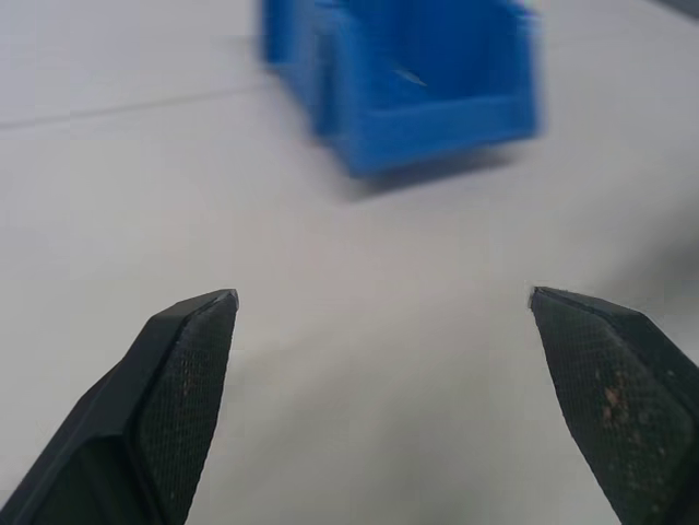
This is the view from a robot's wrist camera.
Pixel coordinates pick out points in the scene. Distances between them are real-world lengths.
Find the distance between the point at <164, 357> and the point at <264, 53>. No need to be exact.
0.31 m

Find the distance between the point at <168, 333> and the point at <588, 315>. No need to be exact.
0.08 m

Find the distance between the point at <193, 380> and the point at <215, 372>. No need to be exact.
0.01 m

What depth would a depth sensor at the camera report for the point at <588, 315>? No need to be exact.
0.08 m

What's the range from the camera to the point at <164, 357>? No need to be exact.
0.07 m

What's the z-distance of the point at <168, 333> from the camera? No need to be exact.
0.07 m

Depth to the point at <188, 452>, please. No need to be exact.
0.07 m

